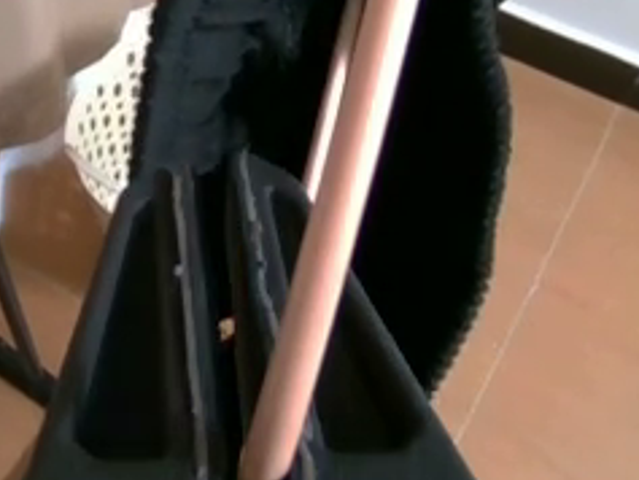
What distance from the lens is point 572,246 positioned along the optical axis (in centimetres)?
143.9

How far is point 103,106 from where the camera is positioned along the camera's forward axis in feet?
3.814

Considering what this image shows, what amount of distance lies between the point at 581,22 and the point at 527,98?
154 millimetres

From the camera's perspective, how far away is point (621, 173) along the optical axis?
1.524 metres

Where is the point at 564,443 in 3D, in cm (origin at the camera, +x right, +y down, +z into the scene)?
(32.1, 27.2, 125.9)

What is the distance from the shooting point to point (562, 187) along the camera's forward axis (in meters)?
1.502

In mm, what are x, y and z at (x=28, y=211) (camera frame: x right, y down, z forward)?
(-469, -48, 1362)

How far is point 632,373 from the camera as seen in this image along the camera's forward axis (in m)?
1.326

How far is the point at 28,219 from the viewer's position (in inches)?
53.37

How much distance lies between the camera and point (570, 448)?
1257 millimetres

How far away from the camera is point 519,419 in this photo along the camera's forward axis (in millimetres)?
1271

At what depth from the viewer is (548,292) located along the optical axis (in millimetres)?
1389

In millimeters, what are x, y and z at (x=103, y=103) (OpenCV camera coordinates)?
(-292, -188, 1163)
